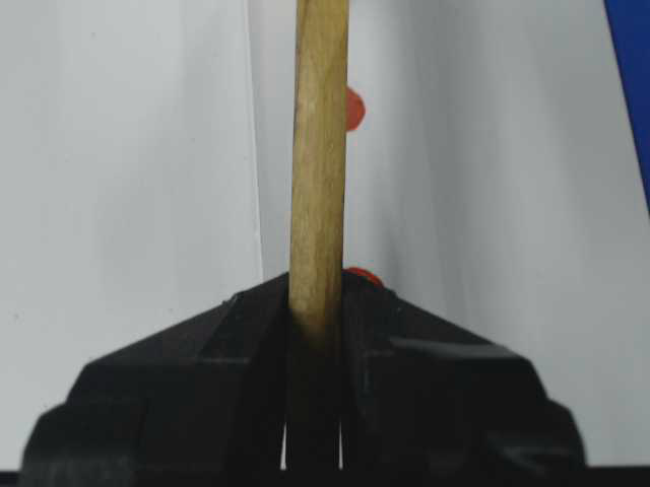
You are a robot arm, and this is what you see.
> Tell which is farther away: the spot at (320, 64) or the spot at (81, 205). Answer in a sentence.
Between the spot at (320, 64) and the spot at (81, 205), the object deeper in the scene is the spot at (81, 205).
> how far away is the spot at (59, 36) from the camera in this shot
Answer in a sentence.
The camera depth at the spot at (59, 36) is 23.7 centimetres.
> Work out how far the spot at (14, 377) is from the camera's viewpoint. Answer in a sentence.
Relative to the camera, the spot at (14, 377) sits at a depth of 21.5 centimetres.
> What's the spatial distance between the spot at (14, 377) and the spot at (612, 386)? Reply in plain English.
Straight-line distance, the spot at (14, 377) to the spot at (612, 386): 20.4 centimetres.
> Range to the spot at (567, 183)? Answer in a sentence.
The distance between the lens and the spot at (567, 183) is 24.6 centimetres.
> Camera distance of the spot at (612, 386)? Answer in a sentence.
Along the camera's viewing axis, the spot at (612, 386) is 23.3 centimetres out.
> Is the spot at (446, 169) nearer than 50 centimetres to the camera or not? Return a boolean.
True
